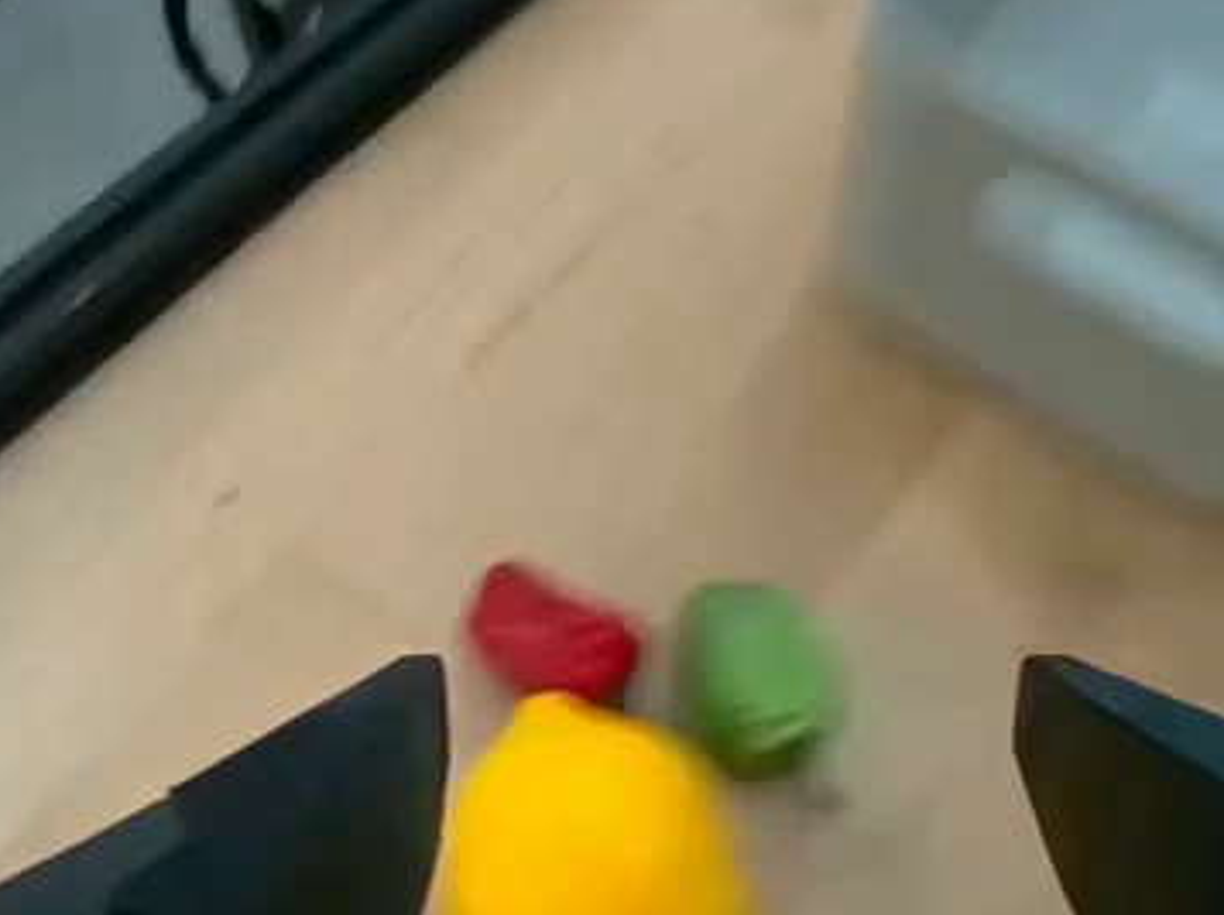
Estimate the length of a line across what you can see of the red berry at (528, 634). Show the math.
Physical span ≈ 3.5 cm
Endpoints: (466, 606), (631, 683)
Span in pixels = √((631 - 466)² + (683 - 606)²) = 182 px
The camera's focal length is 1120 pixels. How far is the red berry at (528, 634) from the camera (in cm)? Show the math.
Depth = focal length × physical span / span in pixels = 1120 × 3.5 / 182 = 21.5 cm
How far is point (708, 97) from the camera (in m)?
0.289
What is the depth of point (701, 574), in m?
0.234
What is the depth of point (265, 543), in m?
0.231
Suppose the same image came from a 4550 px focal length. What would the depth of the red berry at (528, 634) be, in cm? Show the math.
Depth = focal length × physical span / span in pixels = 4550 × 3.5 / 182 = 87.5 cm
